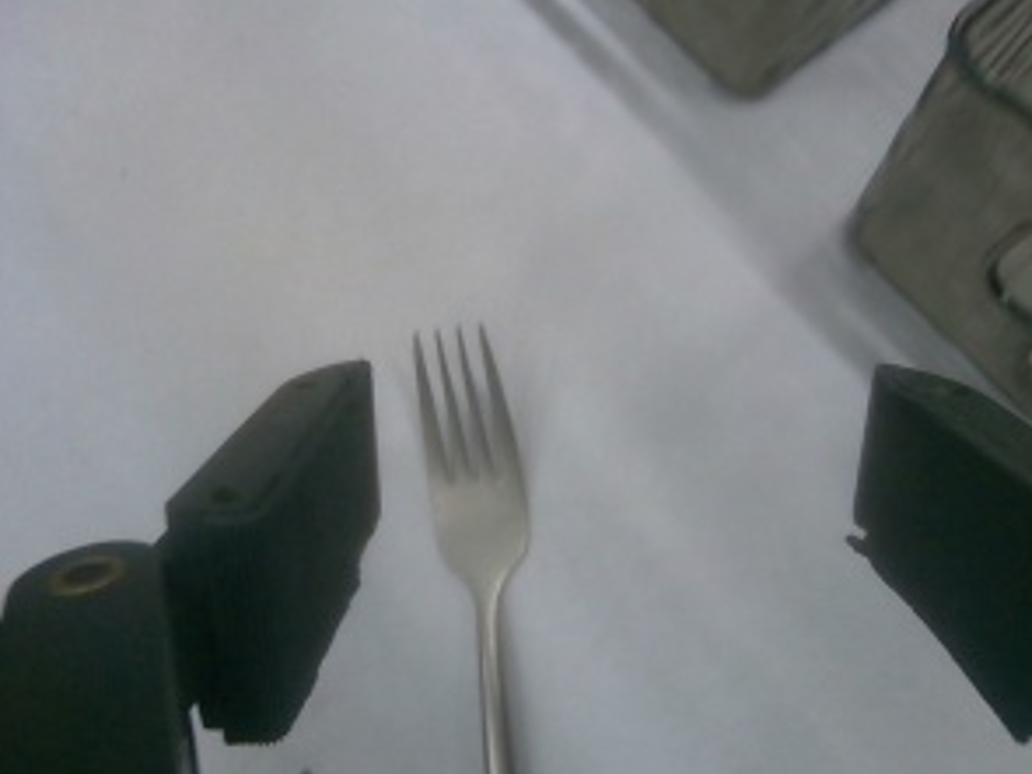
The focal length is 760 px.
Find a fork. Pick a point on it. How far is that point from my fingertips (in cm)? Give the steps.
Where the fingertips would meet: pixel (607, 416), depth ≈ 11.2 cm
Fork: pixel (474, 464), depth ≈ 19.8 cm
Ahead = object depth - fingertip depth = 19.8 - 11.2 = 8.6 cm
Right of the fingertips ≈ -2.8 cm
Down from the fingertips ≈ 1.9 cm
Straight-line distance = √(ahead² + right² + down²) = √(8.6² + (-2.8)² + 1.9²) = 9.2 cm
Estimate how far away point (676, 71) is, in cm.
22.4
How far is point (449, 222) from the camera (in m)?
0.218
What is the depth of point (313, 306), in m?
0.215
